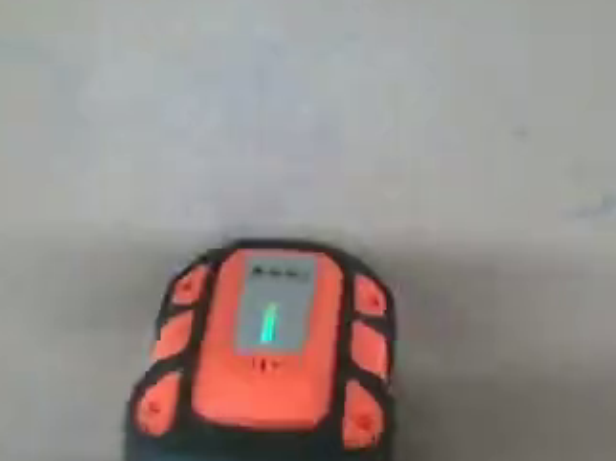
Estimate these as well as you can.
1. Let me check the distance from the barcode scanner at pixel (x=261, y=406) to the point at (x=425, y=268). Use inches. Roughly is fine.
4in.
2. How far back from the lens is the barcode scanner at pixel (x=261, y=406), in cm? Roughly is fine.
17cm.
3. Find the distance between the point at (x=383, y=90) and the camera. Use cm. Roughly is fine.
25cm.
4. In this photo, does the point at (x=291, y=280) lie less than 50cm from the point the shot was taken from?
Yes.
